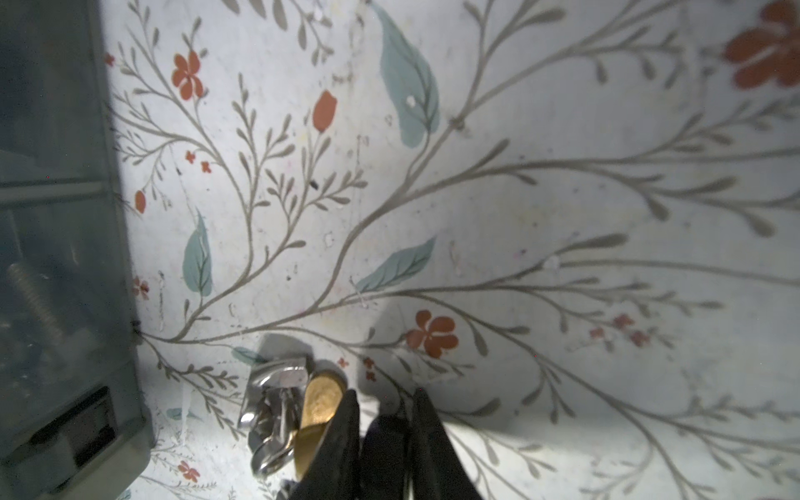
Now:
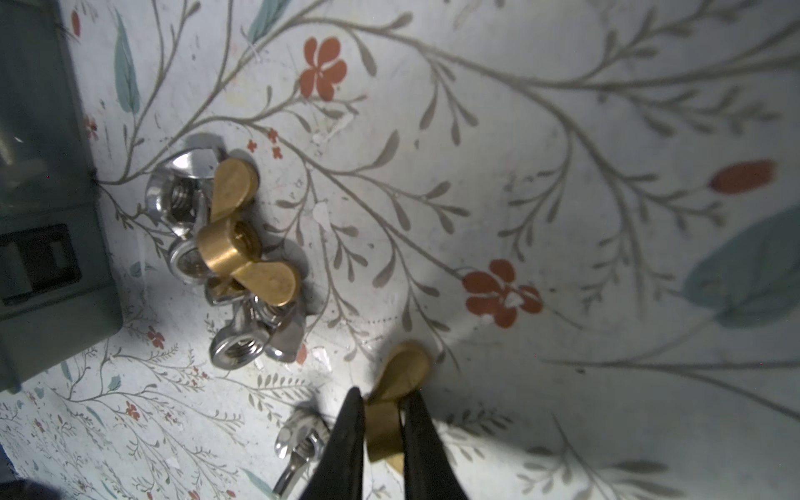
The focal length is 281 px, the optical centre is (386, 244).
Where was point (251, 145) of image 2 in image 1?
[343, 362]
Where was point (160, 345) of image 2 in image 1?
[193, 479]
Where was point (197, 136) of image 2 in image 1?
[279, 336]
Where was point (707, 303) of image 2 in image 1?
out of view
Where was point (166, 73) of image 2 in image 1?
[252, 279]
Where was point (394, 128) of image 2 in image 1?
[496, 396]
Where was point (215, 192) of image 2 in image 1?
[305, 407]
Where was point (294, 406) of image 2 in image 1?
out of view
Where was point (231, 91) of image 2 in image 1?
[327, 317]
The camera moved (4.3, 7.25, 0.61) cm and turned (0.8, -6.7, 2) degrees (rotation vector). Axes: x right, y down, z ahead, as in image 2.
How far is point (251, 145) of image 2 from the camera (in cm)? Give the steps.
Match in image 1: (343, 362)
Lens distortion: small
Corrected for the turn = (343, 362) rotated by (-0.8, 6.7, -2) degrees = (380, 366)
Disparity in y = 366 - 145 = 221 px
Pixels from centre = 366 - 244 = 122 px
Depth = (focal length * move down - pixels from centre * move ahead) / disparity = (281 * 7.25 - 122 * 0.61) / 221 = (2037.25 - 74.42) / 221 = 1962.83 / 221 = 8.9 cm
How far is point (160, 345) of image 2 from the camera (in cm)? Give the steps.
Match in image 1: (193, 479)
Lens distortion: small, but non-square pixels can throw off triangulation
Depth by eye ~ 15.5 cm
